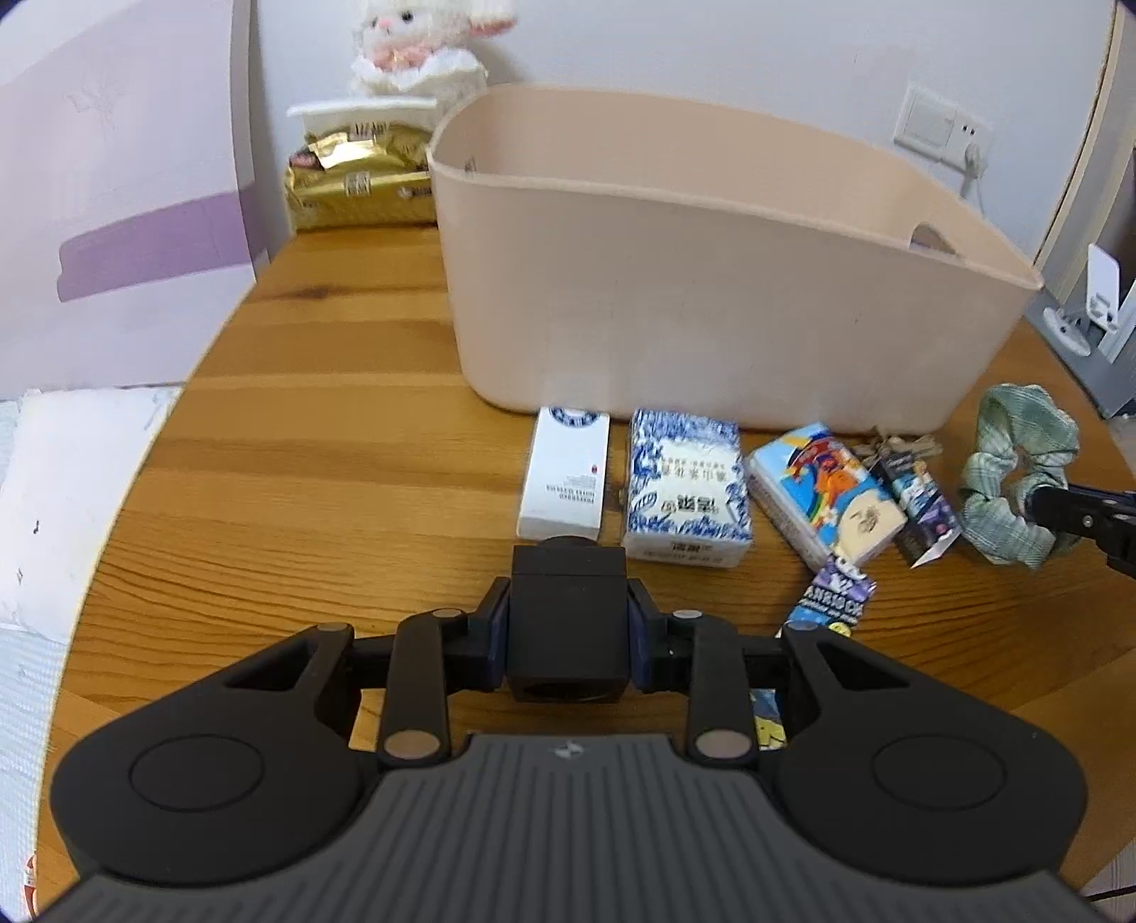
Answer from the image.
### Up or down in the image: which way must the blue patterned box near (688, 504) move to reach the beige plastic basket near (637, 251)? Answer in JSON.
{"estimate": "up"}

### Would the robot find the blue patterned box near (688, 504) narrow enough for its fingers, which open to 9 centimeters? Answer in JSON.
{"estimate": true}

